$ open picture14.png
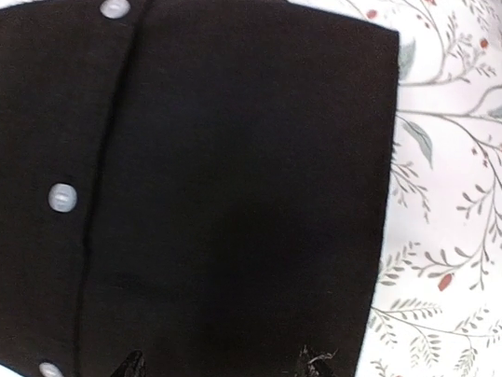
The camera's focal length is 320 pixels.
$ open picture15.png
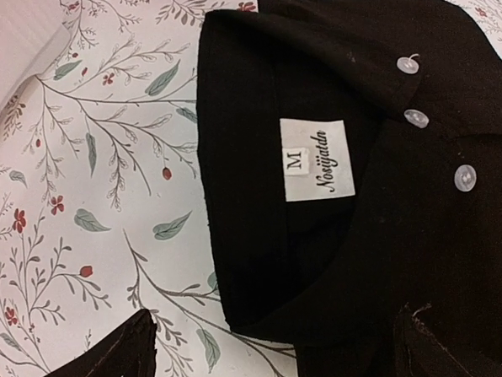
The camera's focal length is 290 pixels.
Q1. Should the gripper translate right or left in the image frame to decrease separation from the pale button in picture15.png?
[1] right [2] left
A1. 1

